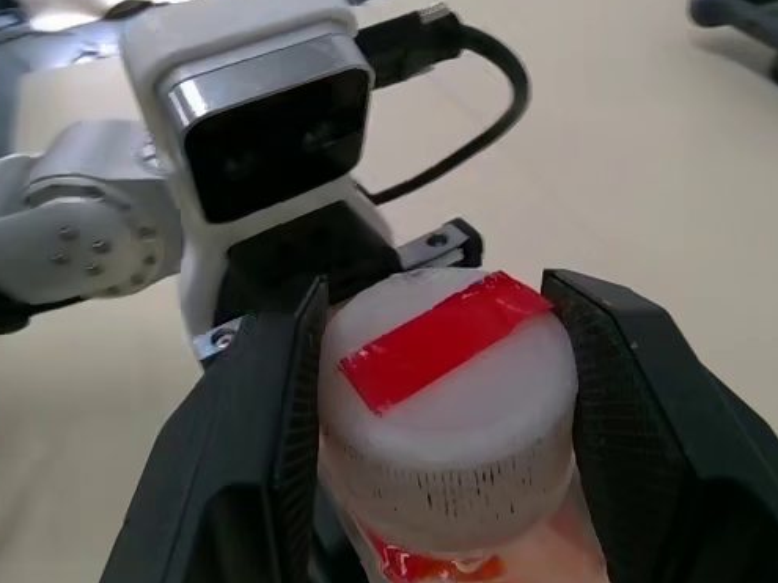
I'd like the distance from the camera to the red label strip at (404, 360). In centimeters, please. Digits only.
9
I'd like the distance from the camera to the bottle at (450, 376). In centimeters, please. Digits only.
9
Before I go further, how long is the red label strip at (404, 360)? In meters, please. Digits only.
0.03
